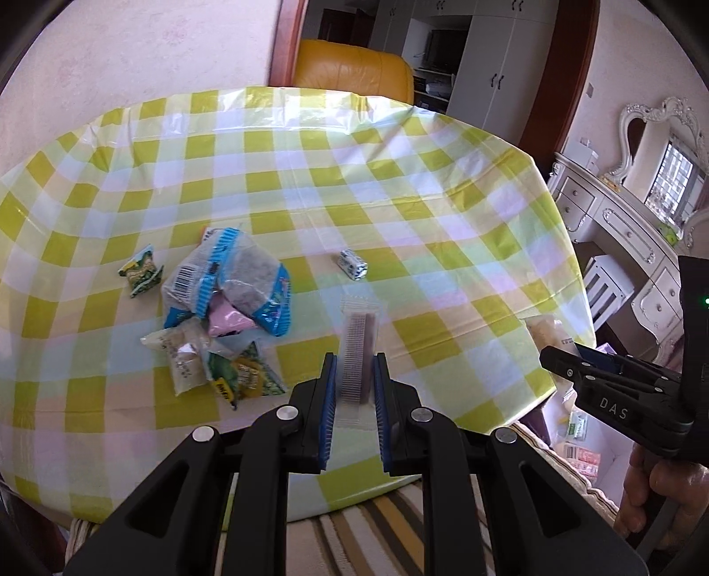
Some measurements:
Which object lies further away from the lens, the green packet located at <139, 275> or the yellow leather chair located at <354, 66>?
The yellow leather chair.

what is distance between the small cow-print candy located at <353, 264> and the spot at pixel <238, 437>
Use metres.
~0.235 m.

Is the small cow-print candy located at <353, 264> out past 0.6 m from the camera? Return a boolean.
False

